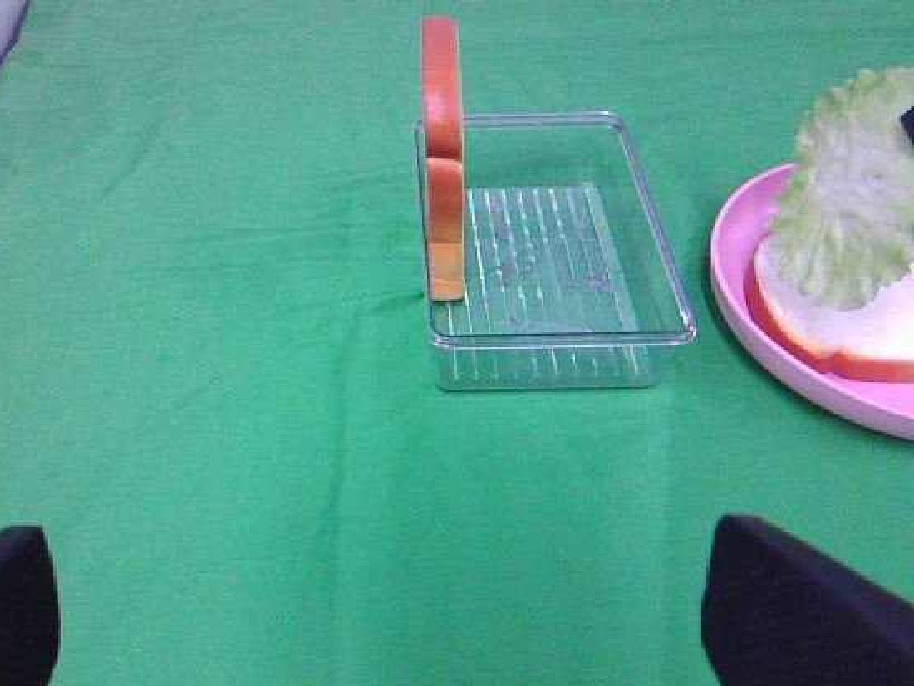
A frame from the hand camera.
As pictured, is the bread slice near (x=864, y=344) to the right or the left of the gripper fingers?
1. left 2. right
2
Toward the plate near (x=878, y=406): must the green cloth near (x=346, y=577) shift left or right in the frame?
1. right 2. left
1
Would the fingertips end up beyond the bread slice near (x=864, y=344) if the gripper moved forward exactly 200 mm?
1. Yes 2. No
2
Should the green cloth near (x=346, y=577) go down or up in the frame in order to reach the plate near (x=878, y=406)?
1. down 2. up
2
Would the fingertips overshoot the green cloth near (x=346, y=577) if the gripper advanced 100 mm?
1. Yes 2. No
2
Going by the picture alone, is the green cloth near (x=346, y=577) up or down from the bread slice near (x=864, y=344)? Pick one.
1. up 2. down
2
